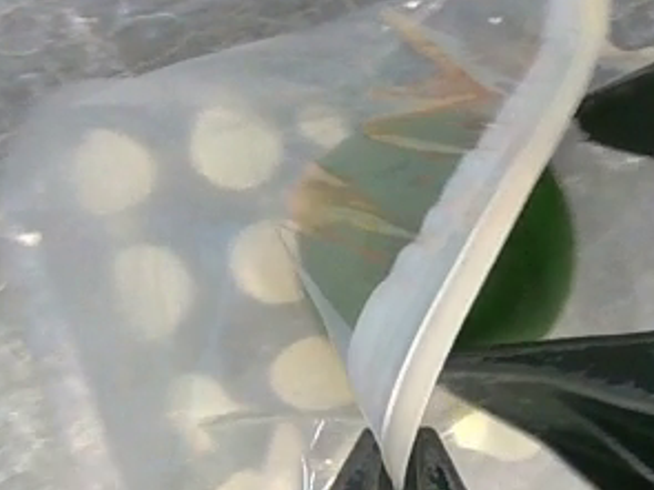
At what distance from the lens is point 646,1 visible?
38.5cm

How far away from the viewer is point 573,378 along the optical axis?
162 millimetres

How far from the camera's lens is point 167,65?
362mm

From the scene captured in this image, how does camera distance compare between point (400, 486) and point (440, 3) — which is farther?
point (440, 3)

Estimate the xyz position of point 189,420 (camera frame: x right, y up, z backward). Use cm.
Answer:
(-5.6, -7.3, -35.9)

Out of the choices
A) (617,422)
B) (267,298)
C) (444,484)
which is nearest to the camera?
(444,484)

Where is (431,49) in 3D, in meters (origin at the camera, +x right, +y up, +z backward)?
(0.045, 0.081, -0.371)

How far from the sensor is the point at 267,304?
355 mm

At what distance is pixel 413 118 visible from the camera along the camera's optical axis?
37.0 cm

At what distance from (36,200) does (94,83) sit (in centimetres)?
5.2

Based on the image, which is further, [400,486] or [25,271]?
[25,271]

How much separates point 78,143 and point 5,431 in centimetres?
12.0

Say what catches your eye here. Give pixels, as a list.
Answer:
- whitish zipper (466,180)

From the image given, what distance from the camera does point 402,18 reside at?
37.2 cm

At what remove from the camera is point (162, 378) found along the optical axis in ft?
1.177

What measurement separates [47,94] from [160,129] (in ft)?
0.148

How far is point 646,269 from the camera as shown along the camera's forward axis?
38.7 centimetres
